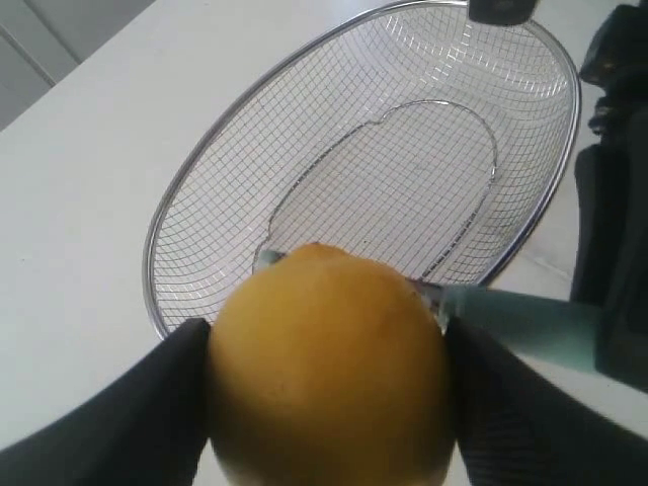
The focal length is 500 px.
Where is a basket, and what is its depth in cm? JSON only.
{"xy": [201, 191], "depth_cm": 34.6}
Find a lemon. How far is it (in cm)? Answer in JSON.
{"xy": [330, 365], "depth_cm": 8.9}
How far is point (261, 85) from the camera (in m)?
0.356
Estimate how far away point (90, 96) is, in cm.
50.0
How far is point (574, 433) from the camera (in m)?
0.071
